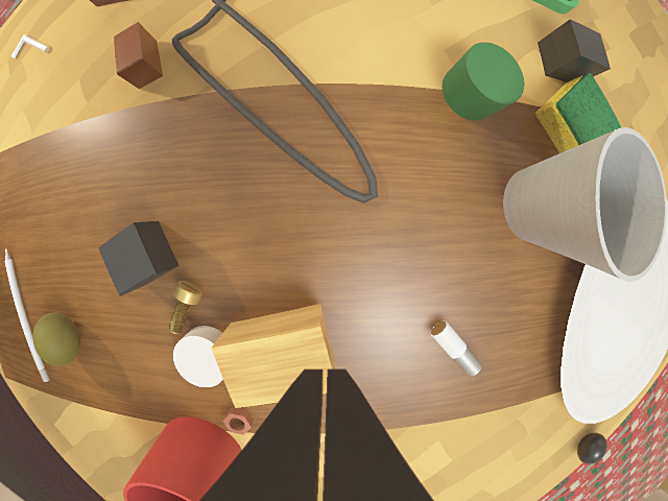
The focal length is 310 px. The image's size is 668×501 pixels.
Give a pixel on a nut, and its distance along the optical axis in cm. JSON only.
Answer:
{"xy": [237, 425], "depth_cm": 20.6}

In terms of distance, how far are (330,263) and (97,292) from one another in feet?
0.612

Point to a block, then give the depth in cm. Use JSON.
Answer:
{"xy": [272, 354], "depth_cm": 16.0}

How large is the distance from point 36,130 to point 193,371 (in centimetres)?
26.2

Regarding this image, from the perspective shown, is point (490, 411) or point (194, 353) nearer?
point (194, 353)

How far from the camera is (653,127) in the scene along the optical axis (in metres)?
0.198

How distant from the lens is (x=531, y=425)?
0.743 ft

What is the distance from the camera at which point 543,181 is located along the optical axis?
14.7 cm

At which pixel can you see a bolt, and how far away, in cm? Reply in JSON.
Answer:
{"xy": [186, 299], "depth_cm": 17.9}

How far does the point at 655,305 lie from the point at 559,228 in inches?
11.09

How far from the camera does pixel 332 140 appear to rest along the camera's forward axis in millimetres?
190

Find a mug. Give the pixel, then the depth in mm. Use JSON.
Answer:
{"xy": [183, 462], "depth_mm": 157}

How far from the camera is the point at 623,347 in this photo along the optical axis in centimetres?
21.9

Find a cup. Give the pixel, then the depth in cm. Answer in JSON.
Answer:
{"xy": [572, 207], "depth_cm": 11.9}

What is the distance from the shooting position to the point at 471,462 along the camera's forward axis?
227 mm

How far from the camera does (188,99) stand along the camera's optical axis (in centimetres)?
18.1

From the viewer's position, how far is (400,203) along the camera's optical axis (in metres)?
0.196

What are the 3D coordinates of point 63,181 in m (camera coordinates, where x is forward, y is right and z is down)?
(0.182, -0.224, -0.057)

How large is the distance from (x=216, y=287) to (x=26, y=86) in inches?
11.77

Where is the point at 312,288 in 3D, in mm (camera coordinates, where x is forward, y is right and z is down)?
(200, -14, 25)

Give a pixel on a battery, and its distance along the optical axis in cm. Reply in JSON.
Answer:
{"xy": [456, 348], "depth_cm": 19.5}

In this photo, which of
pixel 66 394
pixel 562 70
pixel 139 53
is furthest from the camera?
pixel 66 394

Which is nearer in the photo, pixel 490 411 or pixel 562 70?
pixel 562 70
